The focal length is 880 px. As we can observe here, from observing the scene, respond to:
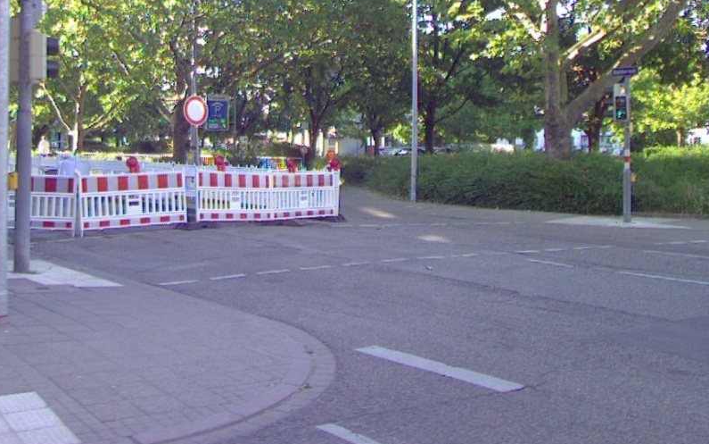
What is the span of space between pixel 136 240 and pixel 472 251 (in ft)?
16.2

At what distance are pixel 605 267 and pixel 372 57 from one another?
32857 millimetres

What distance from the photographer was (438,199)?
25.8 meters

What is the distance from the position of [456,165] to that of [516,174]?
2.24 meters

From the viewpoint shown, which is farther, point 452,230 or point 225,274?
point 452,230

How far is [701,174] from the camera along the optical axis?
24.4m

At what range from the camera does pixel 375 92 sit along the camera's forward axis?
51484 mm

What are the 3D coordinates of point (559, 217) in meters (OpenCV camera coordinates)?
(4.54, -0.16, 21.29)

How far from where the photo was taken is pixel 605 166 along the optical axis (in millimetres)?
24344

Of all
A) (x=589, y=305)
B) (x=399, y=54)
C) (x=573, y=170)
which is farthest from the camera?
(x=399, y=54)

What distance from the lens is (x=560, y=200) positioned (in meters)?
24.1

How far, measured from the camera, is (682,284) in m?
10.5

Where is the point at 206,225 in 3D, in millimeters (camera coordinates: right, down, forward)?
(-2649, 66, 15492)

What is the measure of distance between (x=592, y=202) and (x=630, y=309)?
15.4 metres

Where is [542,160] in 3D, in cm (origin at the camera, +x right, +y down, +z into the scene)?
(484, -162, 2453)

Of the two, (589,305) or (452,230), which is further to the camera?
(452,230)

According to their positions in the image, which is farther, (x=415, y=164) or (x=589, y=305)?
(x=415, y=164)

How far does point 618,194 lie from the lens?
22359 mm

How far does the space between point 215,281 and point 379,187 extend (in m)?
21.3

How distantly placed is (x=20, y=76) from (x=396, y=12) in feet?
78.0

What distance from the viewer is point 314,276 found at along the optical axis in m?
10.2

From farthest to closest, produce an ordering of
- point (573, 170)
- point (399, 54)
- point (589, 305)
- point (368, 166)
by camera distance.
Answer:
point (399, 54) → point (368, 166) → point (573, 170) → point (589, 305)

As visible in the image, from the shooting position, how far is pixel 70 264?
10.8m
